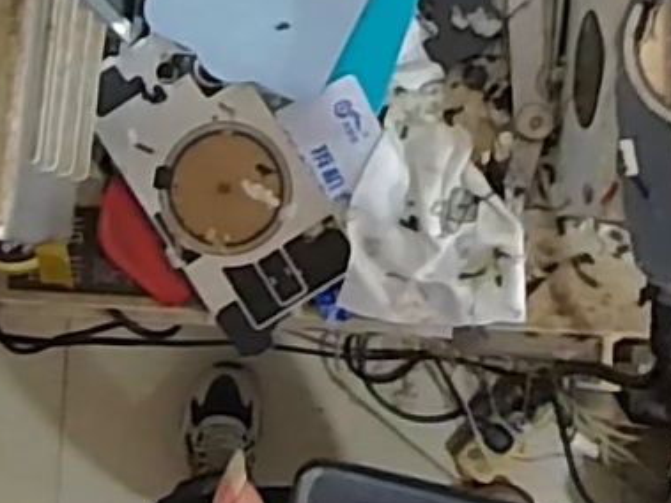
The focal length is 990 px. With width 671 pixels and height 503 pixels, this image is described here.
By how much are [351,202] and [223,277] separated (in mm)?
60

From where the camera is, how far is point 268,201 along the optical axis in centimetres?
39.5

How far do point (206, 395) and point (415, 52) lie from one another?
1.08 m

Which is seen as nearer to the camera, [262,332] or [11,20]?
[11,20]

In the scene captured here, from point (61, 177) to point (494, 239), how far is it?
16.7 centimetres

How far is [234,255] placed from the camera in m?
0.40

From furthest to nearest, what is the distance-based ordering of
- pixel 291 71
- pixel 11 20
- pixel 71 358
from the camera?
1. pixel 71 358
2. pixel 291 71
3. pixel 11 20

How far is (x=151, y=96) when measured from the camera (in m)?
0.39

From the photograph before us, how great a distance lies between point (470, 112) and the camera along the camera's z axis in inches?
15.75

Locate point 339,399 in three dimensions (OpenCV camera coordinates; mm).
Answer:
(3, 213, 1458)

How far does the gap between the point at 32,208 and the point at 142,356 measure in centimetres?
119.5

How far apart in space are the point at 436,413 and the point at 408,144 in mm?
1096

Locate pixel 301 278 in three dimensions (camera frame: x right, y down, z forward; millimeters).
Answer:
(-14, 11, 397)

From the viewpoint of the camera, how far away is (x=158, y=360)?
147.5cm

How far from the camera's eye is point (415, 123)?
0.39 metres

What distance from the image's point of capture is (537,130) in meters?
0.39

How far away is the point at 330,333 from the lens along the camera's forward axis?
145.8 cm

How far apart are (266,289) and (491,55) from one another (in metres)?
0.13

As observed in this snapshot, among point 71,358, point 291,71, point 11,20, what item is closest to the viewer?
point 11,20

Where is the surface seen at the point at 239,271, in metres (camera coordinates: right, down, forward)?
(-0.039, 0.008, 0.398)

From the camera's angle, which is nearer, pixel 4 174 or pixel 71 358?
pixel 4 174

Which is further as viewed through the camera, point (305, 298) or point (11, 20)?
point (305, 298)

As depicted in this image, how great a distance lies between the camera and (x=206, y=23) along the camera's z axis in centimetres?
37.9
